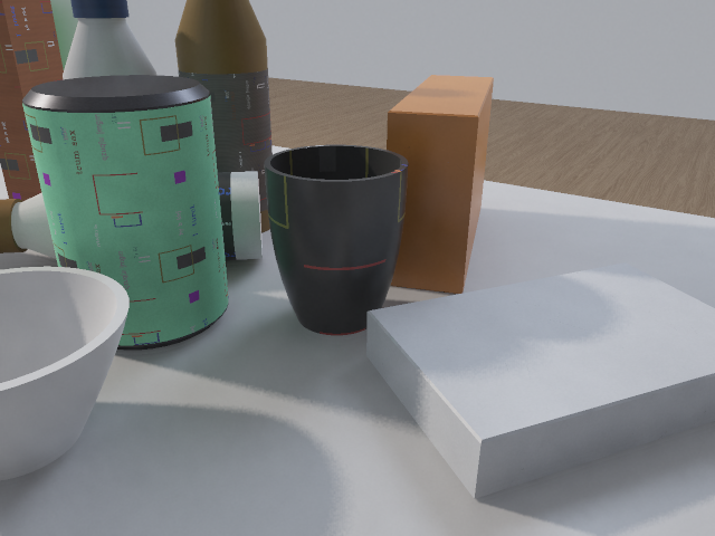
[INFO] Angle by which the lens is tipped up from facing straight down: 65°
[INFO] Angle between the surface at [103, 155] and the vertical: 0°
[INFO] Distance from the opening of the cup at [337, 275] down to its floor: 7.5 centimetres
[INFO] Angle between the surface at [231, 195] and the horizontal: 44°
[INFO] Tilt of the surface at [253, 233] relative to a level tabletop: 86°
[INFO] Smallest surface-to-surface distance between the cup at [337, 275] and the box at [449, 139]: 0.9 centimetres
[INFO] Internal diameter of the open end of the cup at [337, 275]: 5.8 centimetres
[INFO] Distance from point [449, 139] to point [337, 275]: 8.9 centimetres
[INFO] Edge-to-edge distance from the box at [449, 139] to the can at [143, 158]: 8.3 centimetres
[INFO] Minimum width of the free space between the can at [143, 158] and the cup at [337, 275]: 2.3 centimetres
